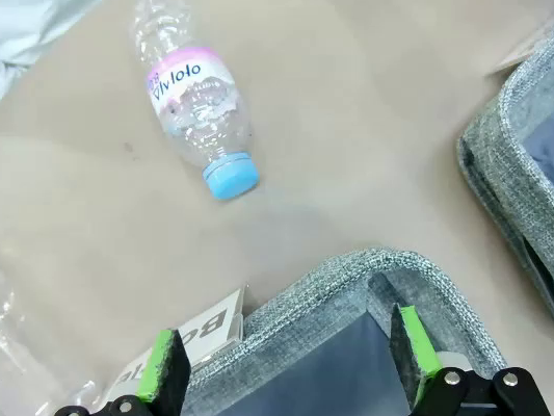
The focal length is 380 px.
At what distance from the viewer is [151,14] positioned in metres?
0.257

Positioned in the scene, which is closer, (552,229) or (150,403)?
(150,403)

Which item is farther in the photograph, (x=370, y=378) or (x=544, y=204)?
(x=370, y=378)

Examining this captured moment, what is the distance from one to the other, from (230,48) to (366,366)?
0.252 meters

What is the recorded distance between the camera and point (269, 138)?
261 millimetres

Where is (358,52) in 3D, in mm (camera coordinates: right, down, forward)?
(61, -117, 263)

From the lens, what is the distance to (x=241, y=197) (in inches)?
10.11

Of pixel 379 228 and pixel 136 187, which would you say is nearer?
pixel 379 228

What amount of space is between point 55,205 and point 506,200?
32.4 cm

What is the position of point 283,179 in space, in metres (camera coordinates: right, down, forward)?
(0.004, -0.019, 0.255)

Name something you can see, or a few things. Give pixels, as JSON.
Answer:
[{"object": "clear plastic bottle", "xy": [196, 97]}]

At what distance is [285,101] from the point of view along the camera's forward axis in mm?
264

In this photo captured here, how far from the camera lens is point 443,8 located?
0.852 feet

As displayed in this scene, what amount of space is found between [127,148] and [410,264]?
0.221m

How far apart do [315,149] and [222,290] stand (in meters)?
0.115

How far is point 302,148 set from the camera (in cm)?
25.7

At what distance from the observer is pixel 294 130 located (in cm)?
25.9

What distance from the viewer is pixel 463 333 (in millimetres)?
158
